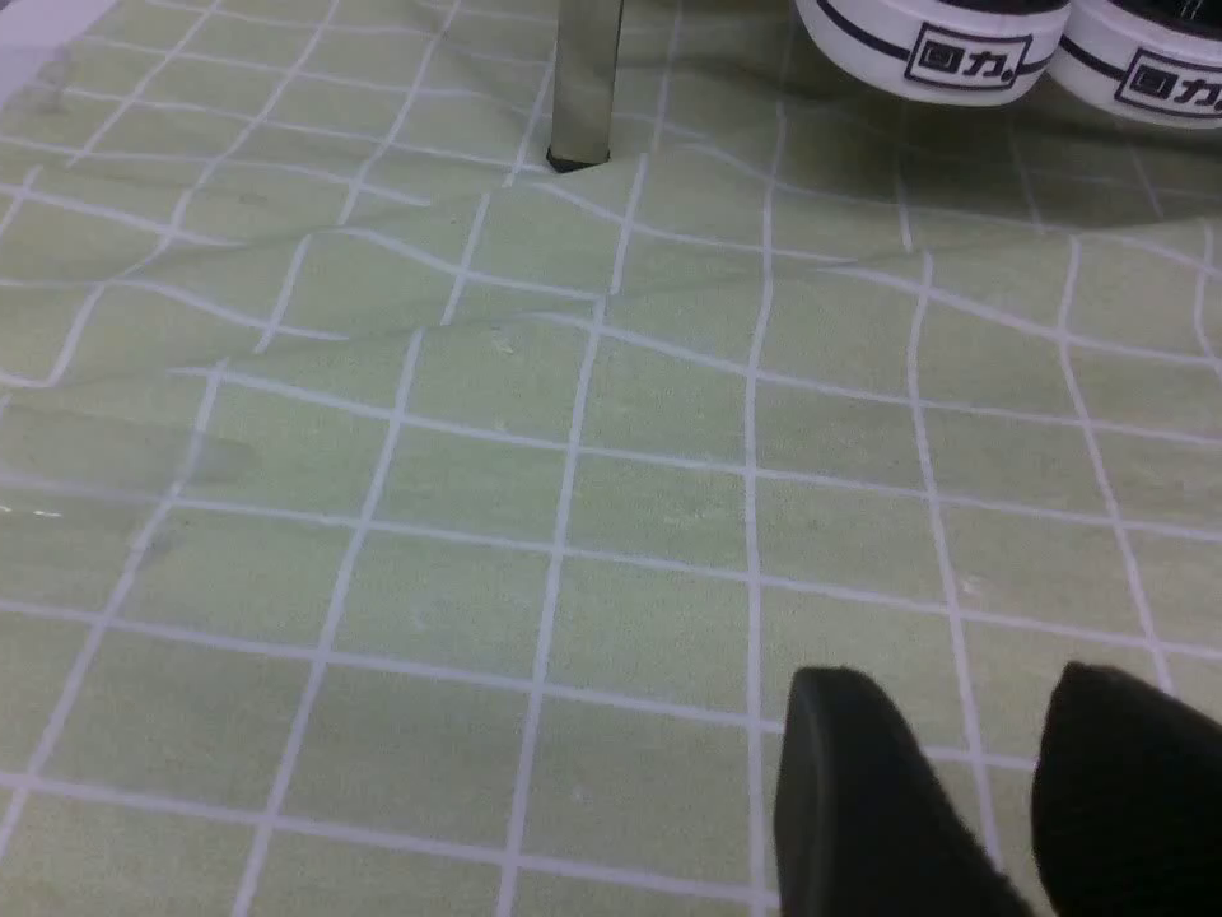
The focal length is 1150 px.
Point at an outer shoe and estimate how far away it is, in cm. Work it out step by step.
Position in the image: (955, 52)
Endpoints: (825, 53), (1053, 53)
Size in the image = 1053 − 825 = 228 px
Real size ≈ 6.1 cm
Distance from the camera = focal length × real size ÷ size in the image = 1150 × 6.1 ÷ 228 = 30.8 cm
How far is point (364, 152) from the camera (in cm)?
40.7
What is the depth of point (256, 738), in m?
0.24
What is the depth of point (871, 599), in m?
0.28
